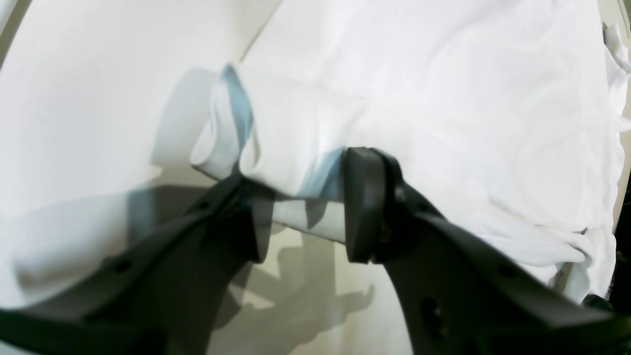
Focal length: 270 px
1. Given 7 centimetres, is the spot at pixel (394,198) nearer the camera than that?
no
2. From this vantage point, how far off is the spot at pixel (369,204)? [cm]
8.4 centimetres
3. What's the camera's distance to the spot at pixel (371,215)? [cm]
8.5 centimetres
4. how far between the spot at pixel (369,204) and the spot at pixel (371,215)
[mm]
4 millimetres
